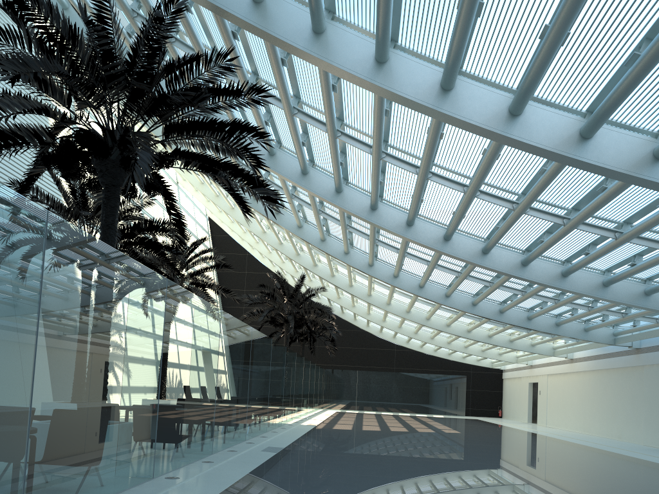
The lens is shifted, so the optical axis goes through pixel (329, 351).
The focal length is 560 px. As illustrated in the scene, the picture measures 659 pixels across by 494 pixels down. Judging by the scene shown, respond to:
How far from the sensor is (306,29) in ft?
25.0

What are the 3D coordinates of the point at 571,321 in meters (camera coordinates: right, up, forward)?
(7.68, 0.95, 17.79)

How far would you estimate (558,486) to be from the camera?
8.75 metres

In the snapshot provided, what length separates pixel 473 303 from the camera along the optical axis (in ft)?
62.8

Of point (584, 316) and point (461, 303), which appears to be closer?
point (584, 316)

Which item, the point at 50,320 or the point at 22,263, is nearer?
the point at 22,263

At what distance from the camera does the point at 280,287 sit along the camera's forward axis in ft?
90.2

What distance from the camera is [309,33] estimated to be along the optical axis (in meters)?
7.60

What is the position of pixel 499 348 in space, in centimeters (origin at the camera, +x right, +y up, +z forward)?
(946, 17, 3119)

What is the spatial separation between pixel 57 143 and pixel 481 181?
6.80 meters

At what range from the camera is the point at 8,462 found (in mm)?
4289

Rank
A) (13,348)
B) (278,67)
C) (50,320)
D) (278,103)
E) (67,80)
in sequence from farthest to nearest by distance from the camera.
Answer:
(278,103) > (278,67) > (67,80) > (50,320) > (13,348)

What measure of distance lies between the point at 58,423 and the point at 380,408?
106 ft

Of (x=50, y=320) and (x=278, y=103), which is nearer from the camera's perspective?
(x=50, y=320)

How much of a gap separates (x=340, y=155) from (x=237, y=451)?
665cm

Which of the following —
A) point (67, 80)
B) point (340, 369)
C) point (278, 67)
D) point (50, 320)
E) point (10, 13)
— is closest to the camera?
point (50, 320)

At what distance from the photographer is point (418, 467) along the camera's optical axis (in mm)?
10128

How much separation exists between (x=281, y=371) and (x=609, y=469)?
9.96 meters

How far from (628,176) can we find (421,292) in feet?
40.0

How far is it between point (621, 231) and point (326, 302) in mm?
28442

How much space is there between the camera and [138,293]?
656 centimetres

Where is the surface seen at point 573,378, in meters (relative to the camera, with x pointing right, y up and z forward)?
(10.82, -1.21, 24.93)

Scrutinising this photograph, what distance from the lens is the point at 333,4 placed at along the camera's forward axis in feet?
24.6
